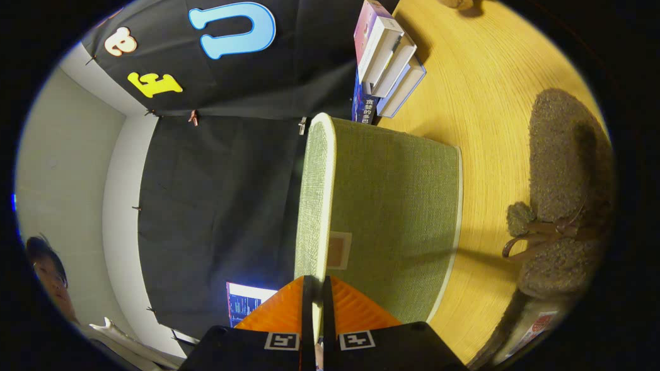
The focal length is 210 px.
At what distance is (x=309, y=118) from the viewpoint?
43.74 inches

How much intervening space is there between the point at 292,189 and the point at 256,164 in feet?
0.871

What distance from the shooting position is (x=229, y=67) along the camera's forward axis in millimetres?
711

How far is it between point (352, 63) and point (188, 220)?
1.228 m

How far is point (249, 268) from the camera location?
36.14 inches

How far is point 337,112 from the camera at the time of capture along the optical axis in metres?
1.045

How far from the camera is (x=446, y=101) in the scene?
0.243m

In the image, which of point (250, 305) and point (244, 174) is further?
point (244, 174)

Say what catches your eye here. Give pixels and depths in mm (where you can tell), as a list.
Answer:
- counter (477, 84)
- light storage box (395, 210): 182 mm

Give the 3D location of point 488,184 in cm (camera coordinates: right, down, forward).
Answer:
(16.4, -0.3, 16.7)

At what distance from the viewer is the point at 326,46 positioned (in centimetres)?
59.1

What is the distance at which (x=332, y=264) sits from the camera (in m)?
0.161

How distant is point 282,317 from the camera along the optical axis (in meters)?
0.082

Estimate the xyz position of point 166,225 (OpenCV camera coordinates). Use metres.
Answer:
(-0.995, 0.273, 0.954)

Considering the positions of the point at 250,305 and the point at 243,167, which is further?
the point at 243,167

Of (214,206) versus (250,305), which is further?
(214,206)

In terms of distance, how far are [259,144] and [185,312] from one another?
1.292 metres

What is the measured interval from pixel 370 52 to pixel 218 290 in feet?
4.160
